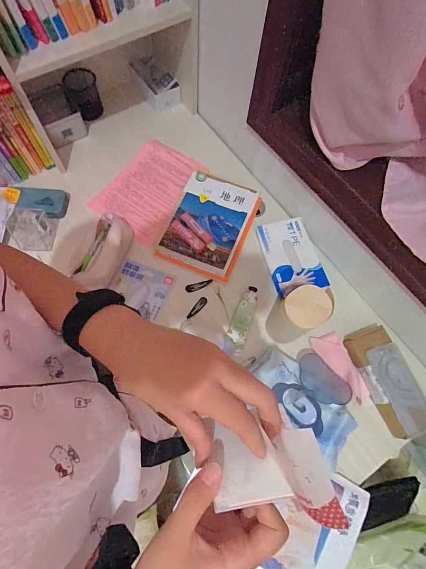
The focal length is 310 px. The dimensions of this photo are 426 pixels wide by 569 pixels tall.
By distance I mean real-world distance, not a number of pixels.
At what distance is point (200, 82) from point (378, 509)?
1.16 m

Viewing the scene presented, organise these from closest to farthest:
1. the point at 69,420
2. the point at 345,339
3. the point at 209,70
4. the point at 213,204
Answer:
the point at 69,420
the point at 345,339
the point at 213,204
the point at 209,70

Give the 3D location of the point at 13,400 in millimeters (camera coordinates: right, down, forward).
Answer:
(-131, 76, 199)

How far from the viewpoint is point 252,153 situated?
83.8 centimetres

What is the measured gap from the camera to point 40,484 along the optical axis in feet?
0.62

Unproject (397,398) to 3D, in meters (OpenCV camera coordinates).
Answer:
(0.354, 0.220, 0.621)

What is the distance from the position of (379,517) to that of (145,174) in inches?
38.31

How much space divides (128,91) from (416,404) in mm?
1073

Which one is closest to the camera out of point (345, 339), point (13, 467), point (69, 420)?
point (13, 467)

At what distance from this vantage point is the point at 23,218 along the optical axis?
676mm

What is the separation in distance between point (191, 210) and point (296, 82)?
34.5cm

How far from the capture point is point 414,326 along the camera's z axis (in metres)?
0.67

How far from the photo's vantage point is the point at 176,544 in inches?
8.83

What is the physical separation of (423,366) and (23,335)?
0.74 metres

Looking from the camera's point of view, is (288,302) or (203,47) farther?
(203,47)

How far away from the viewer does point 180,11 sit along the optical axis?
712 mm

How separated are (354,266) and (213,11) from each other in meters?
0.67

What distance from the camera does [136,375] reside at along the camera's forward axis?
9.64 inches

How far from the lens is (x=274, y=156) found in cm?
75.9

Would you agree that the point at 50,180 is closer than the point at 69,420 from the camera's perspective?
No

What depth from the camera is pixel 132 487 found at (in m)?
0.33

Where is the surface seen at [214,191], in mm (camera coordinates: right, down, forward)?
(3, -243, 816)

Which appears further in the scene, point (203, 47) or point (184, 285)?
point (203, 47)
